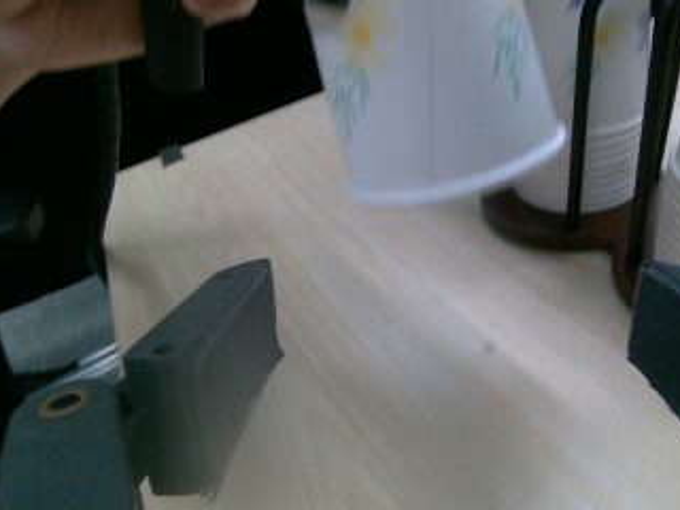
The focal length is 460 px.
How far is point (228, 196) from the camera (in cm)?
36.4
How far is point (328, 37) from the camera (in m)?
0.120
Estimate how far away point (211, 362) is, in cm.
6.9
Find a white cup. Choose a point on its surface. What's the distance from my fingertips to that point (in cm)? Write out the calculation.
Where the fingertips would meet: at (448, 281), depth ≈ 11.2 cm
White cup: at (430, 62), depth ≈ 11.2 cm
Forward = object depth − fingertip depth = 11.2 − 11.2 = 0.0 cm
Right of the fingertips ≈ -0.4 cm
Down from the fingertips ≈ -5.3 cm
Straight-line distance = √(forward² + right² + down²) = √(0.0² + (-0.4)² + (-5.3)²) = 5.3 cm
